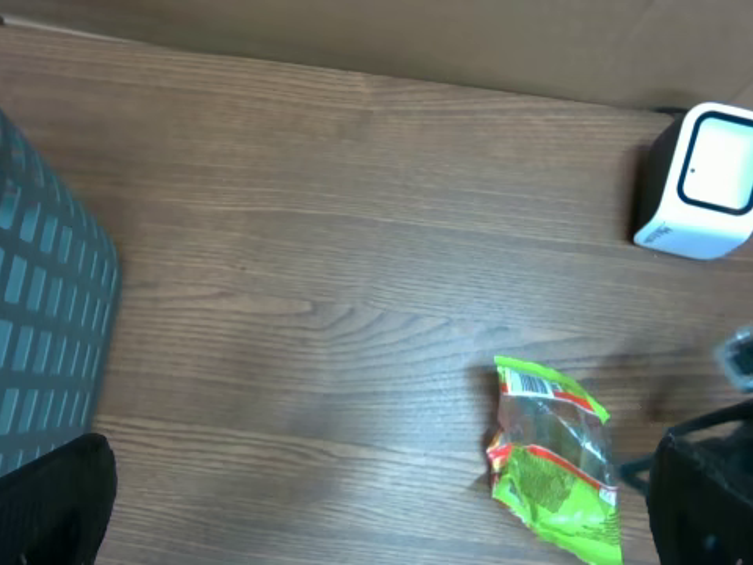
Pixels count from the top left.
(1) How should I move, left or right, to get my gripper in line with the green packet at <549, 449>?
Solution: Right
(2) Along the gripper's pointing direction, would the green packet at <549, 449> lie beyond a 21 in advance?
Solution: No
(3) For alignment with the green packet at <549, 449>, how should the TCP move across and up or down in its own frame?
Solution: Right by 5.7 in, down by 9.3 in
